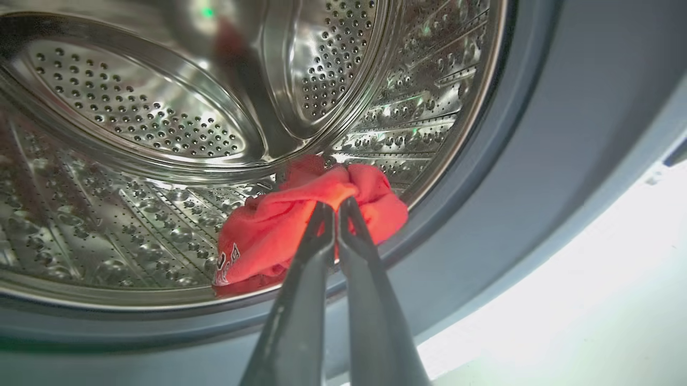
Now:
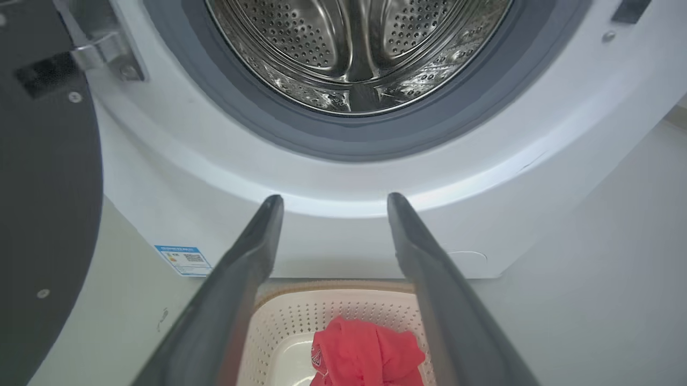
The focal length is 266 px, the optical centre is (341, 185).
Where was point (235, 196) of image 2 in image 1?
out of view
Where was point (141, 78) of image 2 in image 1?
out of view
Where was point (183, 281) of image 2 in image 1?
out of view
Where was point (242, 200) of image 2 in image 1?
out of view
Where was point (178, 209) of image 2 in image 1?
out of view
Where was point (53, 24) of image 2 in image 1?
out of view
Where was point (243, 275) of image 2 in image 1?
on the gripper
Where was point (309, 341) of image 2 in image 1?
out of view
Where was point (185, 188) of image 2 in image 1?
out of view
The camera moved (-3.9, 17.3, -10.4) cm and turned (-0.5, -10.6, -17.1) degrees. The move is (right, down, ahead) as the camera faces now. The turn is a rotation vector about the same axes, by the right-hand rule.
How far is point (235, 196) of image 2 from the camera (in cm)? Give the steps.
In image 1: out of view, so can't triangulate
Depth by eye ≈ 32.0 cm
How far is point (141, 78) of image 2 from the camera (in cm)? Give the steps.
In image 1: out of view, so can't triangulate
Depth by eye ≈ 23.2 cm
